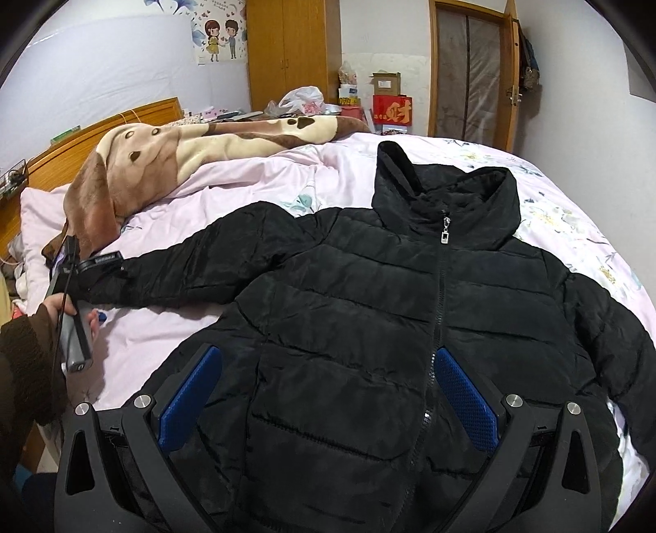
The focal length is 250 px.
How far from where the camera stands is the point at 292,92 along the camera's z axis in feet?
4.99

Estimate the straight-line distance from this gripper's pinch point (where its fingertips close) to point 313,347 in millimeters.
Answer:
99

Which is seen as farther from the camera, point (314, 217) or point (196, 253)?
point (314, 217)

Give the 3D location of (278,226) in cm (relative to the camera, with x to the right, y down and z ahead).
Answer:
(-6.6, -6.9, 33.9)

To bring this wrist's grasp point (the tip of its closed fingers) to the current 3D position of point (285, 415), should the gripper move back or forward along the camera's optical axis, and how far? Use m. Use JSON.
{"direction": "forward", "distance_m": 0.042}

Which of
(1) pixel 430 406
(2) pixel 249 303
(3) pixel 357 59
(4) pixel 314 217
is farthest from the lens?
(3) pixel 357 59

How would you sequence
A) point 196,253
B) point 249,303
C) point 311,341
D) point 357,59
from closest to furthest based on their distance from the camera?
point 311,341 < point 249,303 < point 196,253 < point 357,59

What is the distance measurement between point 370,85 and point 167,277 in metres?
2.60

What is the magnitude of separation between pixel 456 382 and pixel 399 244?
261 millimetres

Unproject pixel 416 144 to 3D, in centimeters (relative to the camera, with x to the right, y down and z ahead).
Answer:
(35.6, -52.3, 85.7)

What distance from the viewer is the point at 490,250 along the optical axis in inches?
12.27

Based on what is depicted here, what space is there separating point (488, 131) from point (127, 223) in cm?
329.0

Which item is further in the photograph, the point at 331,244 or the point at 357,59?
the point at 357,59

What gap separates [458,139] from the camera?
91.65 inches

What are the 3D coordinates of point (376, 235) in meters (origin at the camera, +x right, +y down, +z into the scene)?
(0.069, -0.056, 0.340)

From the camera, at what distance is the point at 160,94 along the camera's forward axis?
100.0 centimetres

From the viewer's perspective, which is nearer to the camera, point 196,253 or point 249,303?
point 249,303

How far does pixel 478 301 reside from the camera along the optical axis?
0.25 meters

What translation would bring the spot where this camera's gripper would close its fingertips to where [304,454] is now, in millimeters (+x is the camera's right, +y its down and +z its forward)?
(-17, 91, 18)

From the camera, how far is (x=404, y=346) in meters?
0.22

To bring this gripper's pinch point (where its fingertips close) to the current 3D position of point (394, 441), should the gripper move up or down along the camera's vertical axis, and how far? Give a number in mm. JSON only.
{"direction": "down", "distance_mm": 82}

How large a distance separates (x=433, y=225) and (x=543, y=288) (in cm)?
19.0

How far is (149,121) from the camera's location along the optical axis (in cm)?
95.2

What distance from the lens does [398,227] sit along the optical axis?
0.35 metres

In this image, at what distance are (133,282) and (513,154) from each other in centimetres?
306.3

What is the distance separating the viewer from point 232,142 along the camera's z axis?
0.70 meters

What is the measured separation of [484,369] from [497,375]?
15 millimetres
